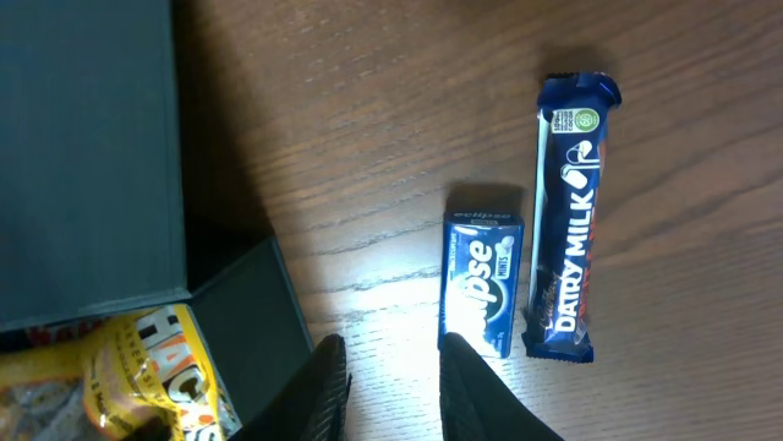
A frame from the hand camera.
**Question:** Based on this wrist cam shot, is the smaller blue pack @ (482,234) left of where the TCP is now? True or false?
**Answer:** False

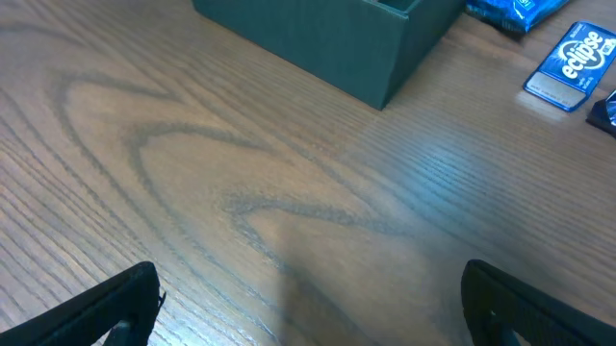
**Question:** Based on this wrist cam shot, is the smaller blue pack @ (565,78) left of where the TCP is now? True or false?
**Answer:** False

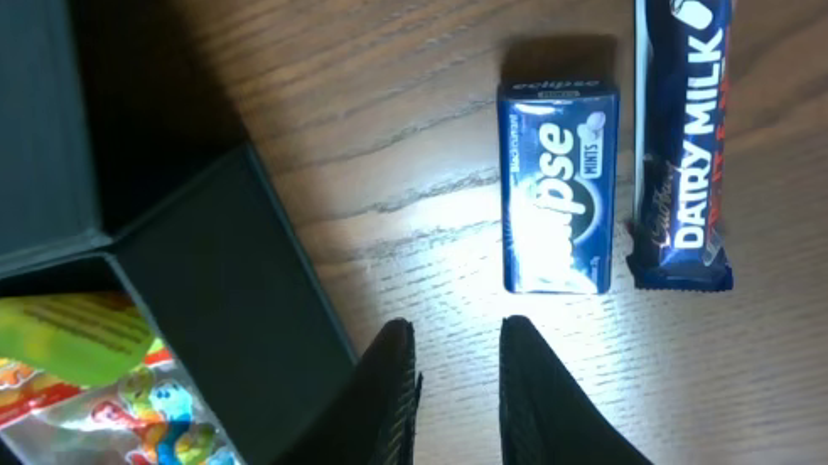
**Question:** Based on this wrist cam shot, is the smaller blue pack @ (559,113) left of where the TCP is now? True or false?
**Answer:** False

